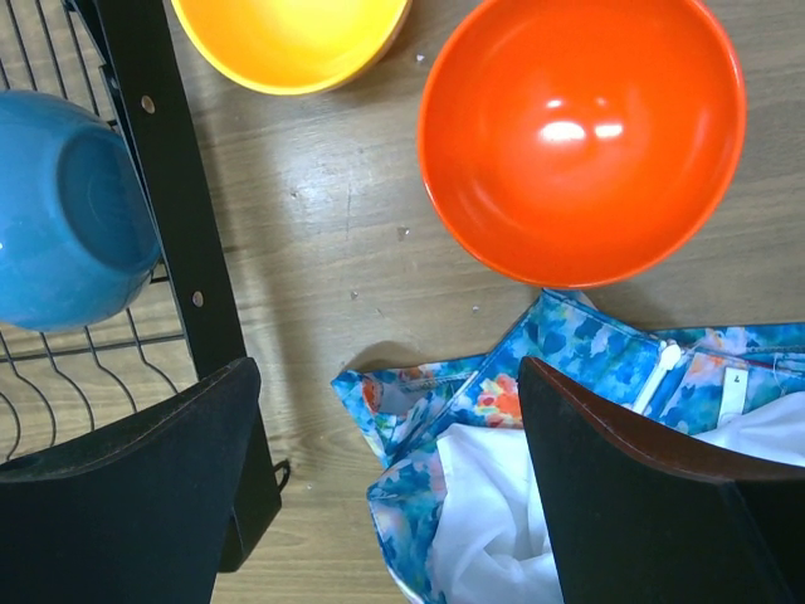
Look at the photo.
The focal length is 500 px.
Lateral offset, tool tip to the red-orange bowl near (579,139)? Estimate: 0.082 m right.
Along the approach axis only, how far from the fingertips to the red-orange bowl? The red-orange bowl is 0.111 m ahead.
